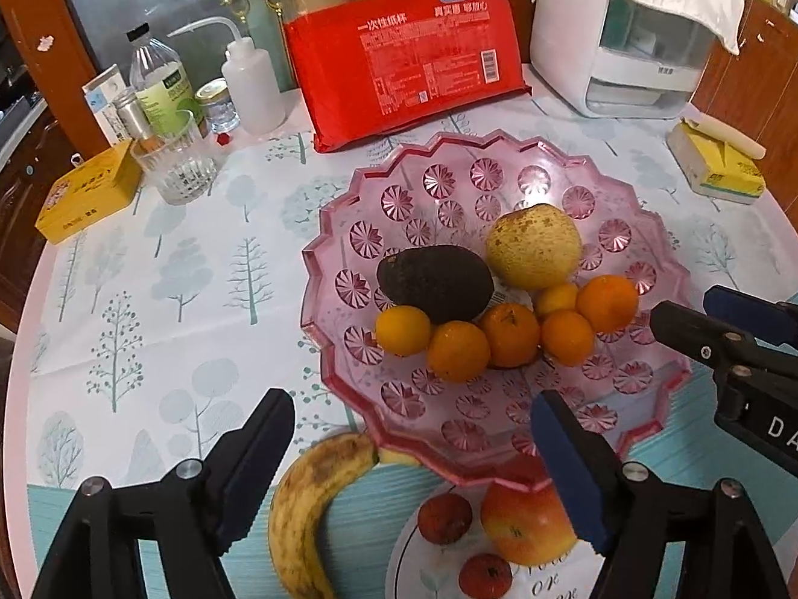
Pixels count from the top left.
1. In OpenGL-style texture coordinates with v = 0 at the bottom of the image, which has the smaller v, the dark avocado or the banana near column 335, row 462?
The banana
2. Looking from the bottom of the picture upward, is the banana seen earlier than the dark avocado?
Yes
